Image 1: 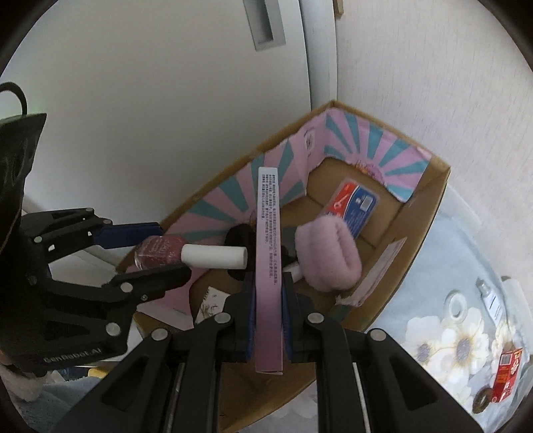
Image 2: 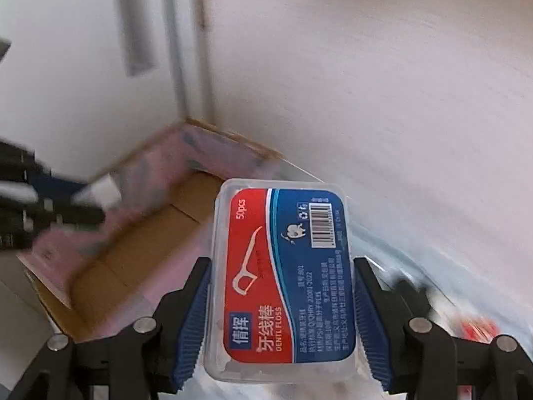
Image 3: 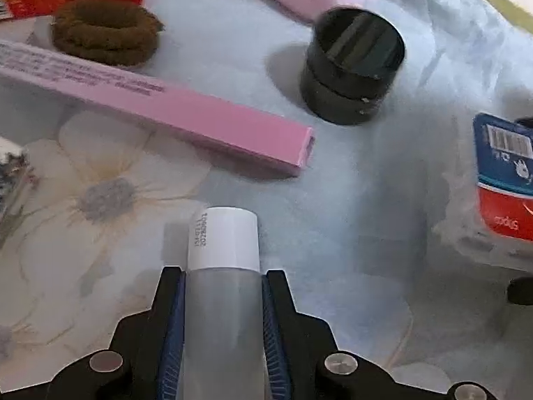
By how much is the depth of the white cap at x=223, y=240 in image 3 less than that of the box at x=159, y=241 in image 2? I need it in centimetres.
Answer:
27 centimetres
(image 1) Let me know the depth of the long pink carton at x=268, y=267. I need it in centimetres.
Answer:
~11 centimetres
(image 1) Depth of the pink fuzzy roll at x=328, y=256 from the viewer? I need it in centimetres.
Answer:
~16 centimetres
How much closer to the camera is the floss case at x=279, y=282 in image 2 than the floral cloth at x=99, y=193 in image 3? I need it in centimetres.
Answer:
3 centimetres
